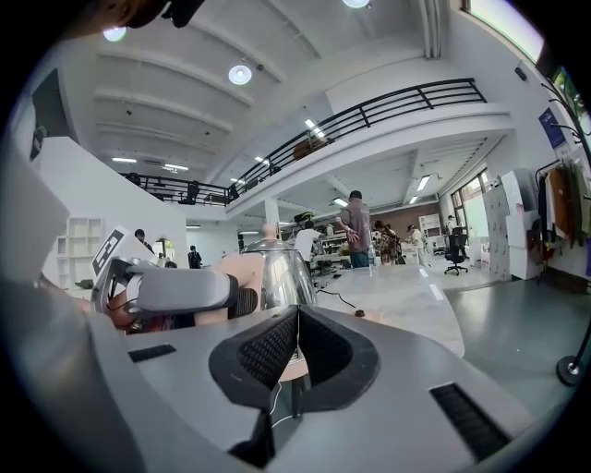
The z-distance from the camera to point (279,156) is 3.3 metres.
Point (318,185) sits 3.6 metres from the camera.
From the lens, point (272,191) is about 3.3 metres away.
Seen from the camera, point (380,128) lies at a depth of 1.7 metres.
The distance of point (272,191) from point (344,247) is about 2.1 metres.
